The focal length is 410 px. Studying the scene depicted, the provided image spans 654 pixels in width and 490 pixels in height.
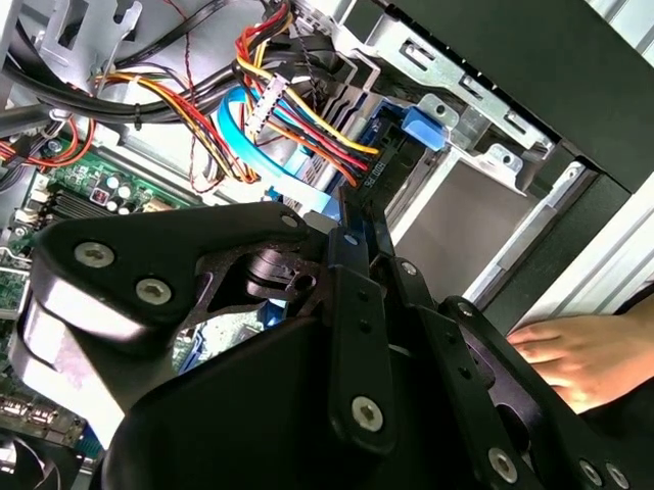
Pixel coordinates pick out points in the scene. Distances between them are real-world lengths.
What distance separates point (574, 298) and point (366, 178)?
13.57 inches

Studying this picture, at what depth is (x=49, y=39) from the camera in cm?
21.1

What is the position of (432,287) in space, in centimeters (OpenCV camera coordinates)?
(6.3, 2.6, 23.8)

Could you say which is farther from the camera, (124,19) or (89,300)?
(124,19)

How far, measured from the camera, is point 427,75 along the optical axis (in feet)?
0.448

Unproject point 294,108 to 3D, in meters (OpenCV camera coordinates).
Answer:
(-0.011, -0.046, 0.139)

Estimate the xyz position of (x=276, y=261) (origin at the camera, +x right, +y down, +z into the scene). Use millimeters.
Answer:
(-14, 5, 111)

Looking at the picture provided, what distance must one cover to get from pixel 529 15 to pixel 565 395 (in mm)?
361

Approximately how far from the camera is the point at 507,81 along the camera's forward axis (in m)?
0.135

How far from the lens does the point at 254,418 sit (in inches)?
2.53

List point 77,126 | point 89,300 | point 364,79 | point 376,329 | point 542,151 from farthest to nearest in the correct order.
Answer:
point 77,126
point 364,79
point 542,151
point 376,329
point 89,300

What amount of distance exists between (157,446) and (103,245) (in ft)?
0.127

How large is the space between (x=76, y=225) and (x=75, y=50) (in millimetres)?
192

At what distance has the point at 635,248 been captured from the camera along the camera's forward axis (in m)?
0.381

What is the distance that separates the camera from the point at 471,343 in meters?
0.113

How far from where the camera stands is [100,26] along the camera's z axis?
21.1 centimetres

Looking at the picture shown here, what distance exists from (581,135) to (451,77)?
54 millimetres

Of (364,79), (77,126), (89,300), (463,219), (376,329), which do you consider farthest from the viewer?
(77,126)

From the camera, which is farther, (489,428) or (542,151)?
(542,151)

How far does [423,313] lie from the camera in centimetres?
10.0

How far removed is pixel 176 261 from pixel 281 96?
79mm

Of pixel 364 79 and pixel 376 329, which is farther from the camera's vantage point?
pixel 364 79

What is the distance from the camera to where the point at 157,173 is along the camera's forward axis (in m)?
0.295
